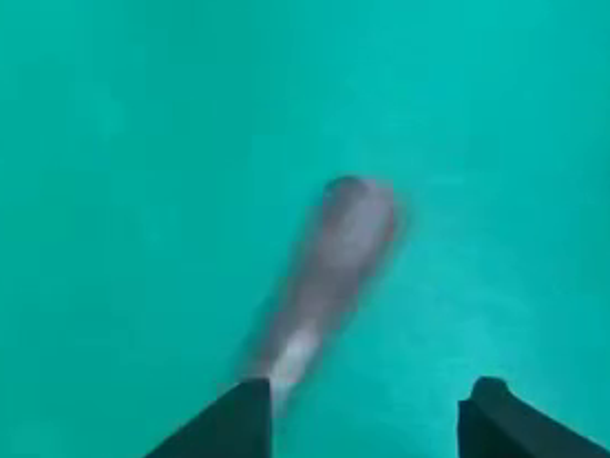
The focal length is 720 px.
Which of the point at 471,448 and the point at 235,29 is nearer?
the point at 471,448

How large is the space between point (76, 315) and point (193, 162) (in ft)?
0.159

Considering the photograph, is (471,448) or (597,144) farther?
(597,144)

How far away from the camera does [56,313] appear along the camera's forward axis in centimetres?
17.1

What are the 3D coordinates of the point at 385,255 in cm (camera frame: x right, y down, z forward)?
(1.9, 0.7, 17.2)

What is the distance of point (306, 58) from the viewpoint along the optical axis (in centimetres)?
19.8

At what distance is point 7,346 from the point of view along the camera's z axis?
16.9 cm

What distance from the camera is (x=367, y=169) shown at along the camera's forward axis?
18.3 cm

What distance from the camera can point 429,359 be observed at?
161 millimetres

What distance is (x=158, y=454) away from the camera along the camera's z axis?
3.03 inches

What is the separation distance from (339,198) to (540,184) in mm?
49

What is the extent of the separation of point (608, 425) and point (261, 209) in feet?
0.307

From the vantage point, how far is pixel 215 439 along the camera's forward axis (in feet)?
0.266

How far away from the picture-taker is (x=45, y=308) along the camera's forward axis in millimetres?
172

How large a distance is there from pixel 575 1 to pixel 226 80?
3.80 inches

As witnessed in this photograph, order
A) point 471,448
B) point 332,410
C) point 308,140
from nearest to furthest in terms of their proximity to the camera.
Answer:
point 471,448 < point 332,410 < point 308,140

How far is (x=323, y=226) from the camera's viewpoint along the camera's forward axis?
17.6cm

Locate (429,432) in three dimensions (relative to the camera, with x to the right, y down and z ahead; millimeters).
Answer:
(27, 44, 155)

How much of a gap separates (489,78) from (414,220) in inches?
1.79

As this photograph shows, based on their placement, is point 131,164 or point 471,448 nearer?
point 471,448

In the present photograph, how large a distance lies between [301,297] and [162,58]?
0.080 meters

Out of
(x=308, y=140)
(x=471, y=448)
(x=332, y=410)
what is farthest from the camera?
(x=308, y=140)

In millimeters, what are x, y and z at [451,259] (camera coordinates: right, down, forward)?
(35, 8, 171)
